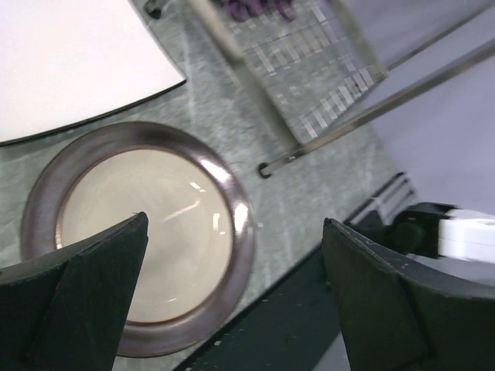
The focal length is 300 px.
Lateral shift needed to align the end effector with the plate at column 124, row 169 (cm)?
left: 11.6 centimeters

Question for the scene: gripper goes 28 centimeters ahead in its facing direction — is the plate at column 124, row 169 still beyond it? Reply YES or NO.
NO

